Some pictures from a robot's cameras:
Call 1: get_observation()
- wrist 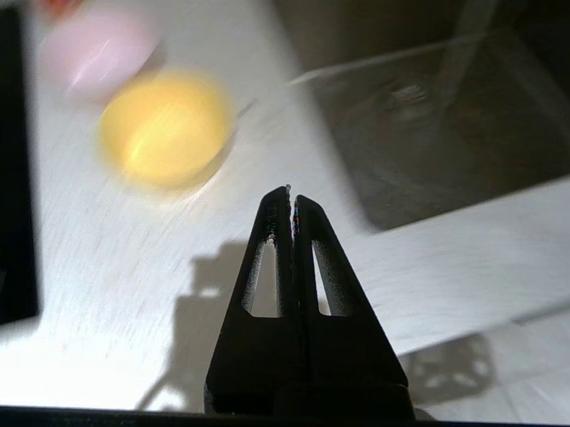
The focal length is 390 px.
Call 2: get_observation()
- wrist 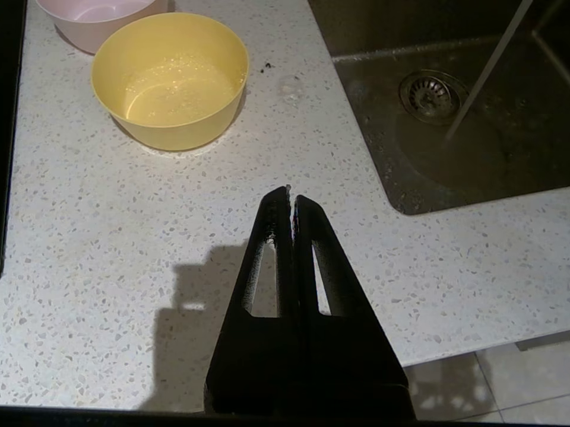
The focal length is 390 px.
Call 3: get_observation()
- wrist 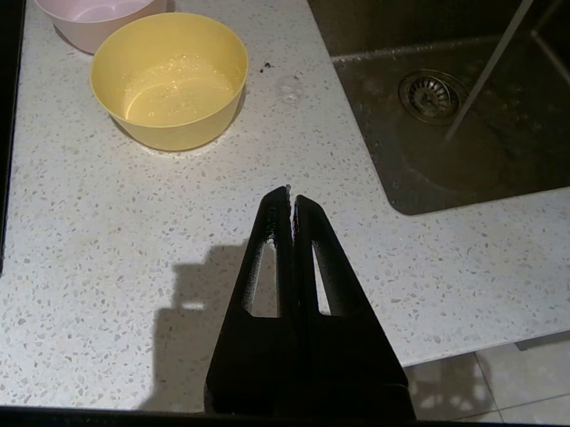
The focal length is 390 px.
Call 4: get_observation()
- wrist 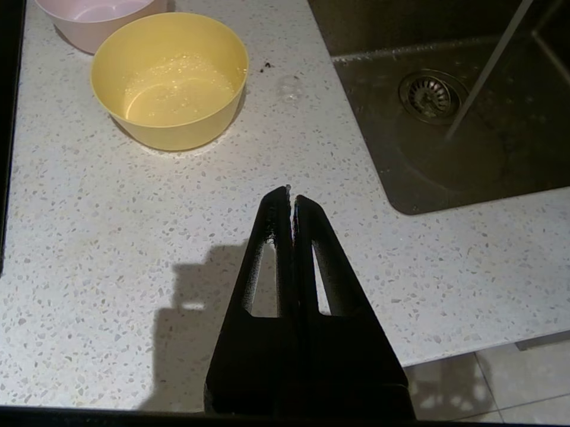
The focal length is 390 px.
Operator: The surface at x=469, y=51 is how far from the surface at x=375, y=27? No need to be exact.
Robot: 19cm.
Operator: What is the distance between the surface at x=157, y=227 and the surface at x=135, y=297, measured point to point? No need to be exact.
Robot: 5cm.
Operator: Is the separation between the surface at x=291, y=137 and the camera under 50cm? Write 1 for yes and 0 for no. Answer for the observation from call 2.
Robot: 1
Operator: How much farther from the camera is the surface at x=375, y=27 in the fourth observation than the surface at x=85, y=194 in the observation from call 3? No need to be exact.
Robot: 36cm.
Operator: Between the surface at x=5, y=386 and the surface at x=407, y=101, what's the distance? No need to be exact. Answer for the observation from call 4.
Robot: 63cm.
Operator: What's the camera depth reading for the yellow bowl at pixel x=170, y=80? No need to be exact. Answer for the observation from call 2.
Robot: 33cm.
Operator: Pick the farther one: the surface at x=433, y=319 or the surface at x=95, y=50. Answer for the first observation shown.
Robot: The surface at x=95, y=50.
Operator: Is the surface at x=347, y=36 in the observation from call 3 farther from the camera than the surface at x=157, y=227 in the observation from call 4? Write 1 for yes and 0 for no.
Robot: 1
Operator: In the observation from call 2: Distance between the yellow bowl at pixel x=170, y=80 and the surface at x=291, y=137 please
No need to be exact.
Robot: 12cm.
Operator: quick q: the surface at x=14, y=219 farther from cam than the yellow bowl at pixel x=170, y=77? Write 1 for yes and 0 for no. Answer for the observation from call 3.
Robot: 0
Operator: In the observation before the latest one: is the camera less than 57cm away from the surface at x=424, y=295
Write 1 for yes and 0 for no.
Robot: 1
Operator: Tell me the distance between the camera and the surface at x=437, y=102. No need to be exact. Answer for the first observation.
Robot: 43cm.
